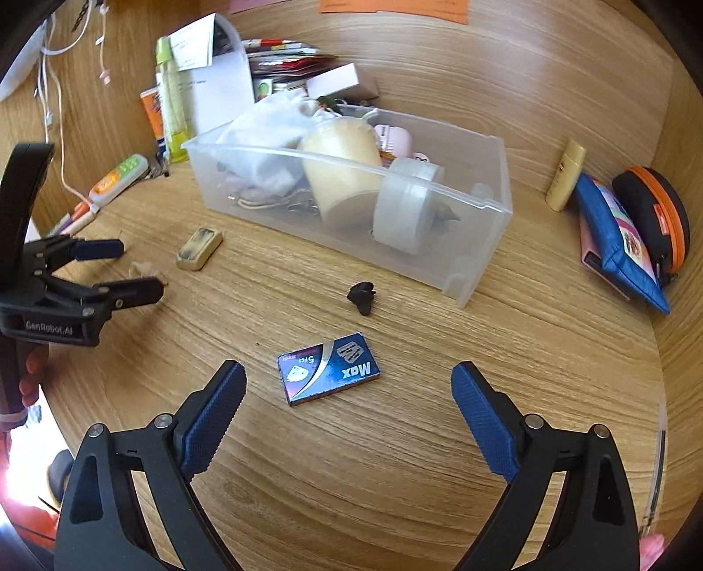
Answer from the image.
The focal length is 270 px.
Input: Give the depth of point (139, 183) relative to the camera. Use a full sentence.
Output: Point (139, 183) lies at roughly 29.4 centimeters from the camera.
Input: the depth at point (370, 77)? Use a full sentence.
Output: From where the picture was taken, point (370, 77) is about 28.3 centimeters away.
Input: In the actual world, point (209, 213) is how far from point (139, 183)? Use a full sentence.
Output: Point (209, 213) and point (139, 183) sit about 20.5 centimeters from each other.
